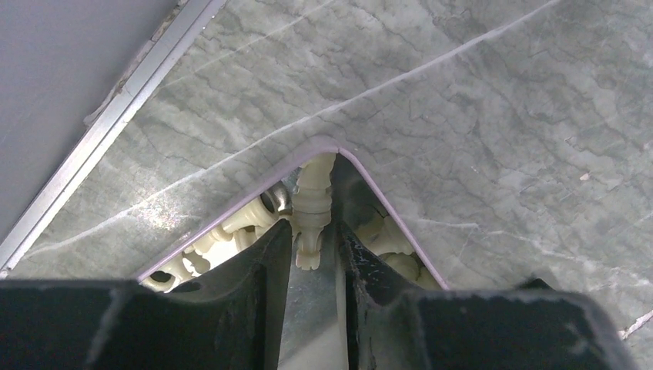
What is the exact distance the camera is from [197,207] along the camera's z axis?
15.8 cm

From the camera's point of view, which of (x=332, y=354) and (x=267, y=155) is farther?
(x=332, y=354)

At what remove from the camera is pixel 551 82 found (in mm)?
156

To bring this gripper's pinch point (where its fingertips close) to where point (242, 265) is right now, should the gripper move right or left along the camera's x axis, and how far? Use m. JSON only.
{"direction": "left", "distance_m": 0.017}

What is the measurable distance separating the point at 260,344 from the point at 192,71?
0.118 metres

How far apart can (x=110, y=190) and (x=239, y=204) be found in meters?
0.061

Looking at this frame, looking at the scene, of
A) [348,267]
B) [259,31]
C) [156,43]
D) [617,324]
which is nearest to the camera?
[348,267]

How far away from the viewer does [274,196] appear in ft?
0.514

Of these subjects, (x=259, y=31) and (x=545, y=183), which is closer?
(x=259, y=31)

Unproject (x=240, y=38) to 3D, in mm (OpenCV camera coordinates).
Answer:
(-37, -64, 143)

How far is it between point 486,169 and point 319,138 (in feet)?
0.275

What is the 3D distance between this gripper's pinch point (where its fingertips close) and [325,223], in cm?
0.6

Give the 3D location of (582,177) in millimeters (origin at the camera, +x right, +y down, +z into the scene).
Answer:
(131, -5, 168)

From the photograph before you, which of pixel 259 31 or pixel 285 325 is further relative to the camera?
pixel 285 325

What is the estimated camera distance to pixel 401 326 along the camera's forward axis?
0.111 feet

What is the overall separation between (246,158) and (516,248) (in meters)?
0.146

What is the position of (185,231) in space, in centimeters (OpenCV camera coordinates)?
(-6.8, 2.1, 16.0)

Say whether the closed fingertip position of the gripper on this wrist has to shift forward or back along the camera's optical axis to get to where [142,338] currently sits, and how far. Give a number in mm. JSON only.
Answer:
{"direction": "back", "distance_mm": 115}

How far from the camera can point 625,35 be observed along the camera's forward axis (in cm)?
15.3

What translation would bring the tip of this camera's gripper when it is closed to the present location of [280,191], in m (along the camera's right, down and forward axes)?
(-0.015, -0.015, 0.007)

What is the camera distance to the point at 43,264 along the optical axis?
0.159 m

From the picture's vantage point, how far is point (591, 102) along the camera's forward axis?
159mm

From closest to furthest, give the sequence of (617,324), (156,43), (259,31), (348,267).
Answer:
(348,267) → (259,31) → (156,43) → (617,324)

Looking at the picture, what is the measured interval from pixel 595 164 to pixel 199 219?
0.655 feet

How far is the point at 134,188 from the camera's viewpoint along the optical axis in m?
0.154

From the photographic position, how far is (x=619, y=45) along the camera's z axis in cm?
15.4

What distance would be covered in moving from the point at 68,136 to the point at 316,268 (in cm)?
16.2
